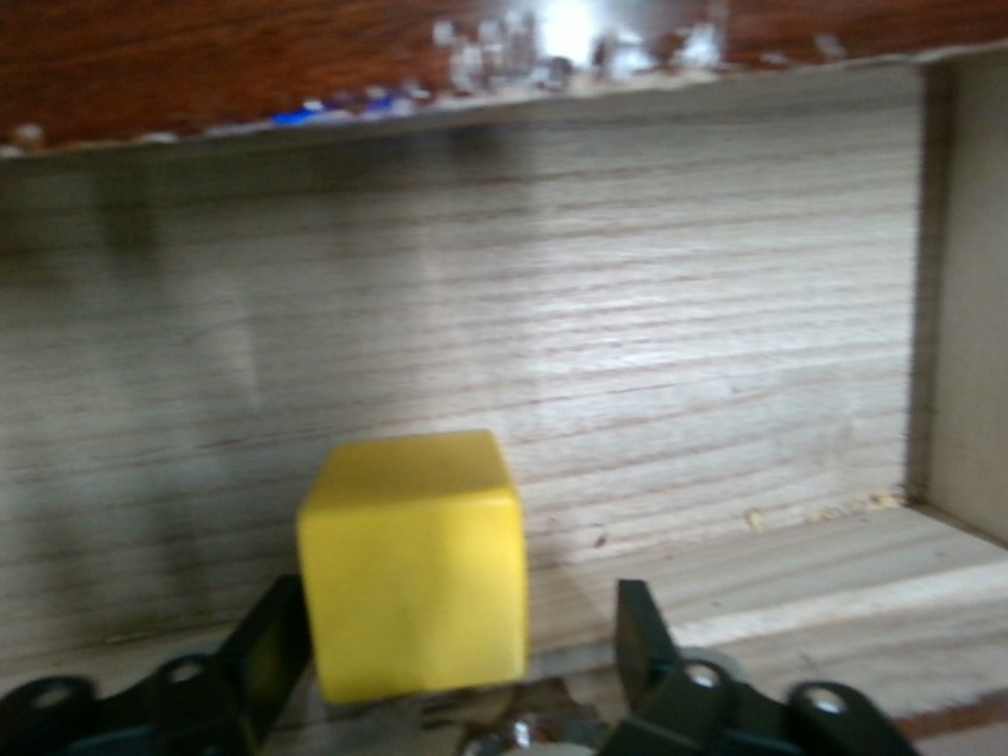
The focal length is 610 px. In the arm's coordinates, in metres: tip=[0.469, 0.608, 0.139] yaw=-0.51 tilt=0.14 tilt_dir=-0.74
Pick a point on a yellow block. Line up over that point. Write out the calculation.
Yellow block: at (415, 563)
Spot straight below the gripper: (467, 602)
Error right in the picture ≈ -0.013 m
Error up in the picture ≈ 0.024 m
Picture right, in the arm's axes = (cos(yaw), sin(yaw)) = (cos(-0.51), sin(-0.51)) = (0.873, -0.488)
Picture up, in the arm's axes = (-sin(yaw), cos(yaw)) = (0.488, 0.873)
Move = error right × picture right + error up × picture up = -0.013 × (0.873, -0.488) + 0.024 × (0.488, 0.873) = (0.000, 0.027) m
Target = tip + move = (0.469, 0.608) + (0.000, 0.027) = (0.469, 0.635) m
Length of the move = √(0.000² + 0.027²) = 0.027 m
Lined up to begin with (within 0.02 m)? 0.027 ≥ 0.02, so no
